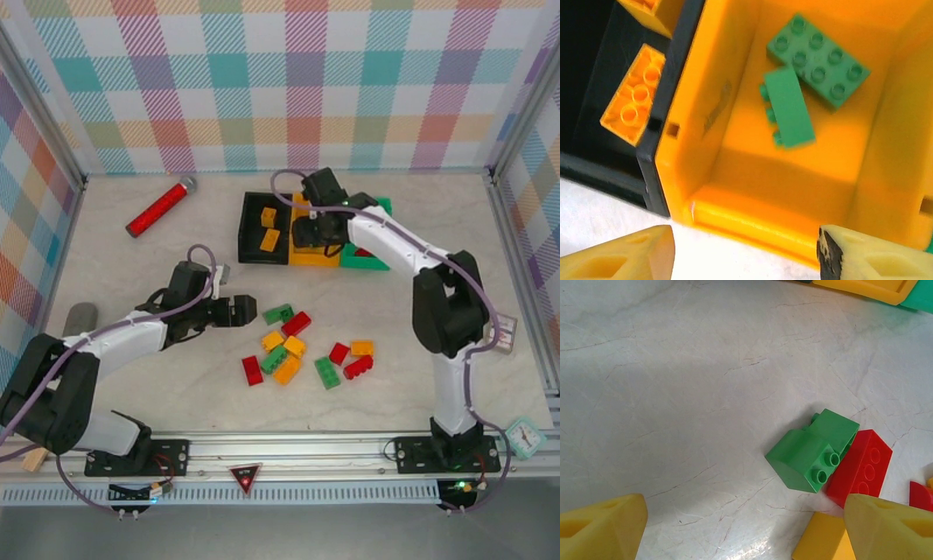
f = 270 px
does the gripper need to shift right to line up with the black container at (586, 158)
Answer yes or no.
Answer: No.
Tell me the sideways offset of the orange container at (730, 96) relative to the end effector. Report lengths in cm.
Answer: left by 0.9
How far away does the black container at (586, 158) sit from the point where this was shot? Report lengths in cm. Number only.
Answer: 17.8
